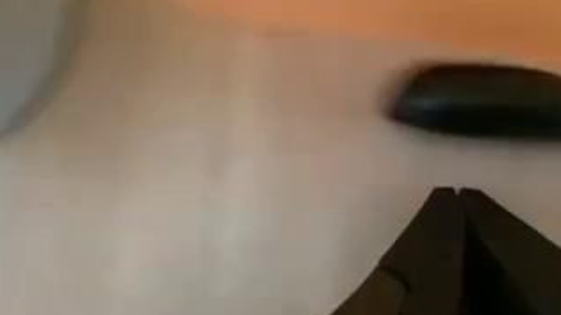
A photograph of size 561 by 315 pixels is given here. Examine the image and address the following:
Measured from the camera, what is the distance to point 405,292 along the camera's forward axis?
0.219ft

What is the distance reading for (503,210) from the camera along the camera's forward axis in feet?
0.29

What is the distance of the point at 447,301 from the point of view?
2.54 inches

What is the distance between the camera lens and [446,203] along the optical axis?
96mm

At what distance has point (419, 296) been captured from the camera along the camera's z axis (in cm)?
6.6

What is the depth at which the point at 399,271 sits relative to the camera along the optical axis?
73 mm
